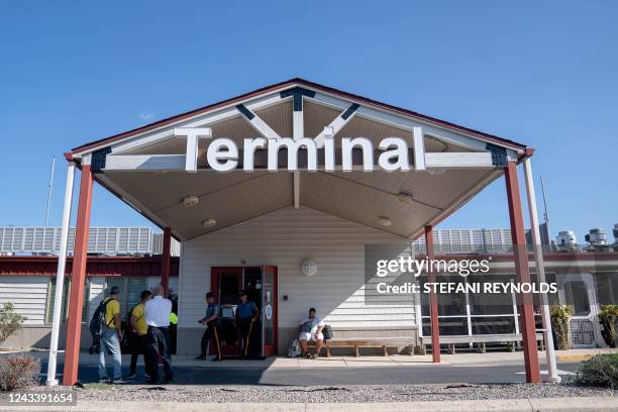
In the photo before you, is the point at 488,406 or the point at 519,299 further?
the point at 519,299

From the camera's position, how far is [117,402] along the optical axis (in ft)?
18.4

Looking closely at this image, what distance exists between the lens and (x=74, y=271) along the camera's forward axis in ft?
23.7

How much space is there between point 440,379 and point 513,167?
373 cm

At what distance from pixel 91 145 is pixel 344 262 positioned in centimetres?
760

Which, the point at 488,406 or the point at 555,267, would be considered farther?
the point at 555,267

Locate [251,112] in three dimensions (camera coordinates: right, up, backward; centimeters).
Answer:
(-91, 149, -796)

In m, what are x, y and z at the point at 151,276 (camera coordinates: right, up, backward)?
(-4.76, -2.13, -15.07)

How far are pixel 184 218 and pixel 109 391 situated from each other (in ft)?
17.9

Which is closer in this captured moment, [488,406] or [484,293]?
[488,406]

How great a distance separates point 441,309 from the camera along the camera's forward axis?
47.6 ft

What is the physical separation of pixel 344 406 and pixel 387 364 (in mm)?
6086

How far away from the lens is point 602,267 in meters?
14.8

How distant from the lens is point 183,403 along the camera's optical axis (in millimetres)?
5539

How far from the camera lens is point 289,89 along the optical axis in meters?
8.09

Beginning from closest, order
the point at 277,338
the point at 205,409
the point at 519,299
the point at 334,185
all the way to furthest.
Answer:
the point at 205,409, the point at 519,299, the point at 334,185, the point at 277,338

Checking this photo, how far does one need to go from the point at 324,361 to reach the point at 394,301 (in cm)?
273

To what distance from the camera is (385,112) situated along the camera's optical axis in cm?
802

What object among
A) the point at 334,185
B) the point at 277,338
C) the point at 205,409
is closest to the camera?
the point at 205,409

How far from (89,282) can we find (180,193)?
705cm

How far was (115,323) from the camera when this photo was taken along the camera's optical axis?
8.12 m

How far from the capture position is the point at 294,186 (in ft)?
37.2

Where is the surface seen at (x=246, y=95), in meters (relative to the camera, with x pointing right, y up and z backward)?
(-0.99, 1.77, -7.96)
